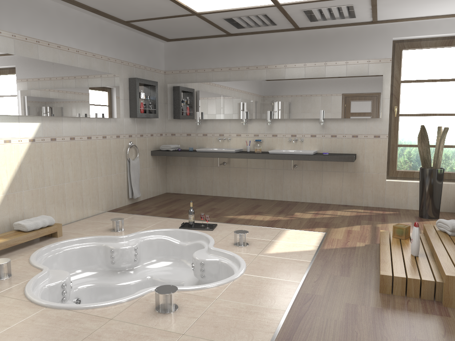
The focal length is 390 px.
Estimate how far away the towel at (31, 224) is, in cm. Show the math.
Edges: (13, 228), (53, 218)
Physical span ≈ 42.9 cm
Span in pixels = √((53 - 13)² + (228 - 218)²) = 41 px
Depth = focal length · physical span / span in pixels = 390 · 42.9 / 41 = 408.1 cm
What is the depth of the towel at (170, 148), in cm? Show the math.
Edges: (159, 147), (180, 147)
Physical span ≈ 34.4 cm
Span in pixels = 180 - 159 = 21 px
Depth = focal length · physical span / span in pixels = 390 · 34.4 / 21 = 638.9 cm
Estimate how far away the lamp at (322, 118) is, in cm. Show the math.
Edges: (322, 109), (321, 125)
Physical span ≈ 22.7 cm
Span in pixels = √((322 - 321)² + (125 - 109)²) = 16 px
Depth = focal length · physical span / span in pixels = 390 · 22.7 / 16 = 553.3 cm
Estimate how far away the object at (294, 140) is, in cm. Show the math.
Edges: (288, 140), (303, 140)
Physical span ≈ 24.1 cm
Span in pixels = 303 - 288 = 15 px
Depth = focal length · physical span / span in pixels = 390 · 24.1 / 15 = 626.6 cm
